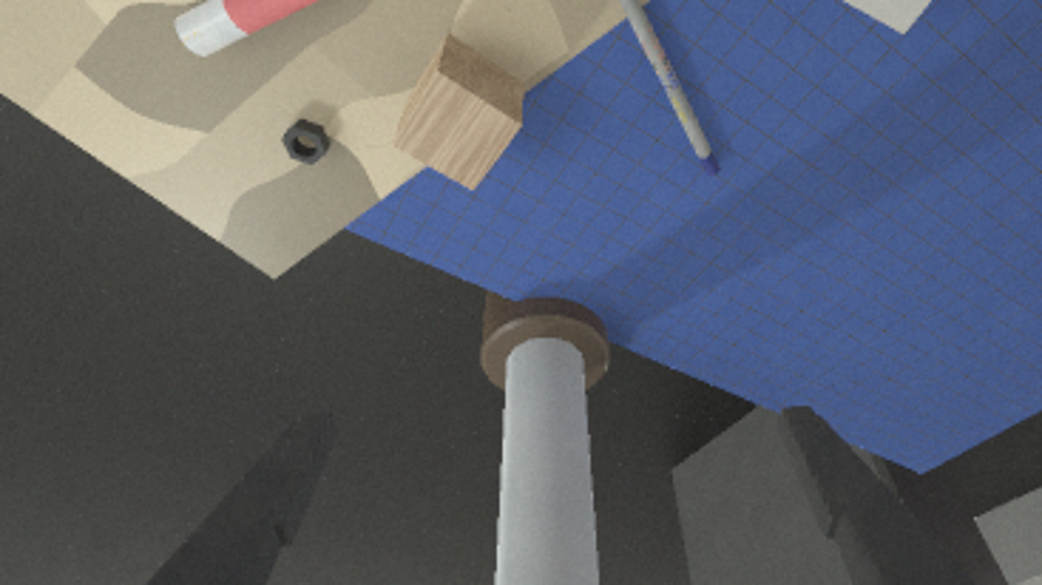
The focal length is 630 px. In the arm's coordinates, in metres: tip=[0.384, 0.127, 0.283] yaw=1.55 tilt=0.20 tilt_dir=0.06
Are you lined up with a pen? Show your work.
Pen: pixel (654, 52)
Going straight down, the gripper lands at: (546, 30)
Error right in the picture: about 0.051 m
Error up in the picture: about -0.008 m
Picture right, in the arm's axes = (cos(yaw), sin(yaw)) = (cos(1.55), sin(1.55)) = (0.021, 1.000)
Picture up, in the arm's axes = (-sin(yaw), cos(yaw)) = (-1.000, 0.021)
Move = error right * picture right + error up * picture up = 0.051 * (0.021, 1.000) + (-0.008) * (-1.000, 0.021) = (0.009, 0.051) m
Target = tip + move = (0.384, 0.127) + (0.009, 0.051) = (0.393, 0.178) m
Distance to move = sqrt(0.009^2 + 0.051^2) = 0.052 m
Lined up (within 0.02 m)? 0.052 >= 0.02, so no
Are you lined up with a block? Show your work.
Block: pixel (461, 115)
Going straight down, the gripper lands at: (546, 30)
Error right in the picture: about -0.040 m
Error up in the picture: about -0.021 m
Picture right, in the arm's axes = (cos(yaw), sin(yaw)) = (cos(1.55), sin(1.55)) = (0.021, 1.000)
Picture up, in the arm's axes = (-sin(yaw), cos(yaw)) = (-1.000, 0.021)
Move = error right * picture right + error up * picture up = -0.040 * (0.021, 1.000) + (-0.021) * (-1.000, 0.021) = (0.020, -0.040) m
Target = tip + move = (0.384, 0.127) + (0.020, -0.040) = (0.404, 0.087) m
Distance to move = sqrt(0.020^2 + (-0.040)^2) = 0.045 m
Lined up (within 0.02 m)? 0.045 >= 0.02, so no
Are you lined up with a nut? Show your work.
Nut: pixel (299, 149)
Going straight down, the gripper lands at: (546, 30)
Error right in the picture: about -0.132 m
Error up in the picture: about -0.059 m
Picture right, in the arm's axes = (cos(yaw), sin(yaw)) = (cos(1.55), sin(1.55)) = (0.021, 1.000)
Picture up, in the arm's axes = (-sin(yaw), cos(yaw)) = (-1.000, 0.021)
Move = error right * picture right + error up * picture up = -0.132 * (0.021, 1.000) + (-0.059) * (-1.000, 0.021) = (0.056, -0.133) m
Target = tip + move = (0.384, 0.127) + (0.056, -0.133) = (0.440, -0.006) m
Distance to move = sqrt(0.056^2 + (-0.133)^2) = 0.144 m
Lined up (within 0.02 m)? 0.144 >= 0.02, so no
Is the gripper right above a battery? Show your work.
Battery: pixel (248, 7)
Going straight down, the gripper lands at: (546, 30)
Error right in the picture: about -0.128 m
Error up in the picture: about 0.017 m
Picture right, in the arm's axes = (cos(yaw), sin(yaw)) = (cos(1.55), sin(1.55)) = (0.021, 1.000)
Picture up, in the arm's axes = (-sin(yaw), cos(yaw)) = (-1.000, 0.021)
Move = error right * picture right + error up * picture up = -0.128 * (0.021, 1.000) + 0.017 * (-1.000, 0.021) = (-0.020, -0.128) m
Target = tip + move = (0.384, 0.127) + (-0.020, -0.128) = (0.364, -0.001) m
Distance to move = sqrt((-0.020)^2 + (-0.128)^2) = 0.130 m
Lined up (within 0.02 m)? 0.130 >= 0.02, so no
